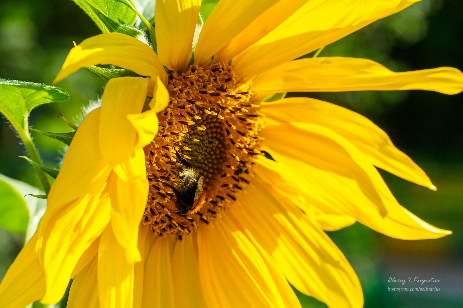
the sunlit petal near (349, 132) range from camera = 0.190 m
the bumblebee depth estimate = 0.195 m
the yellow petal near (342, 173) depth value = 0.194 m
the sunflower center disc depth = 0.210 m
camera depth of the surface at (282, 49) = 0.179 m
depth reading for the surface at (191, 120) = 0.192 m
